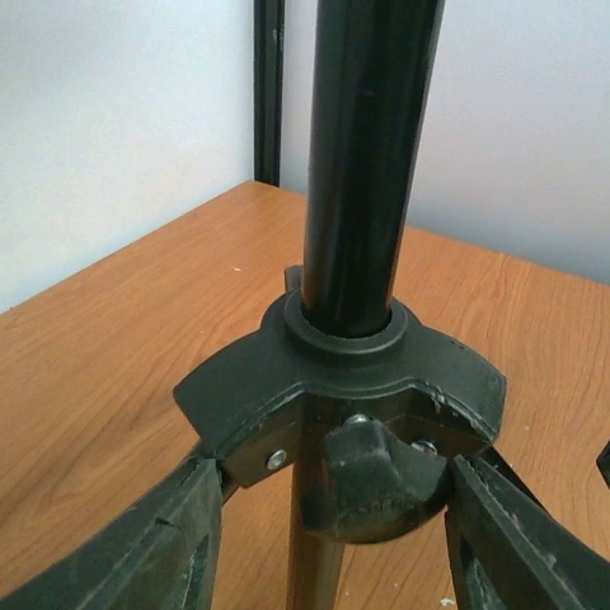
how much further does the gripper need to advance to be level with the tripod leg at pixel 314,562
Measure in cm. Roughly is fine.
It's 4 centimeters.

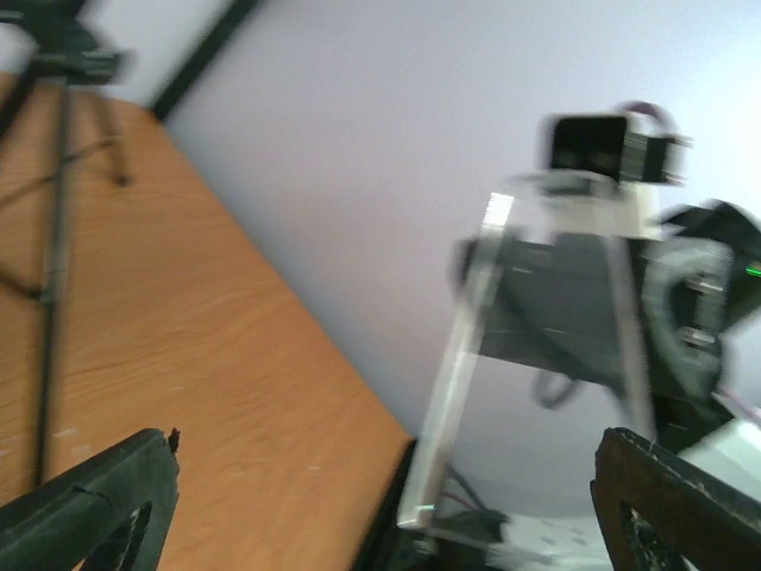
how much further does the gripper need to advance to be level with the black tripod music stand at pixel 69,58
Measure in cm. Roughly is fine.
It's 23 centimeters.

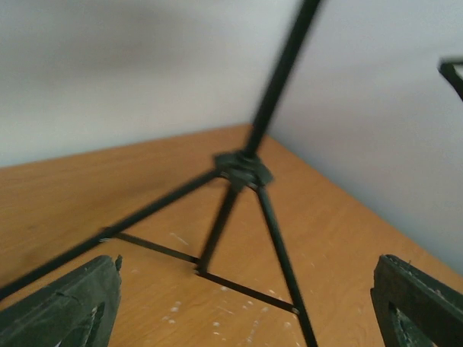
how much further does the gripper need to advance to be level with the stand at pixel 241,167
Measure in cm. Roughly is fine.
It's 19 centimeters.

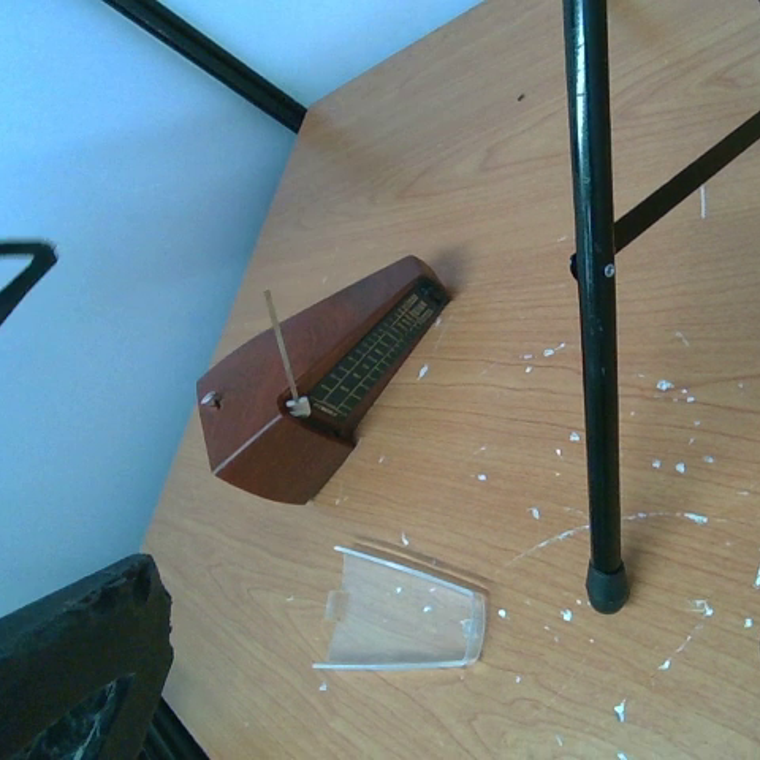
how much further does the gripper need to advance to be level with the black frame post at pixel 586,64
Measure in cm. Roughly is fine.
It's 14 centimeters.

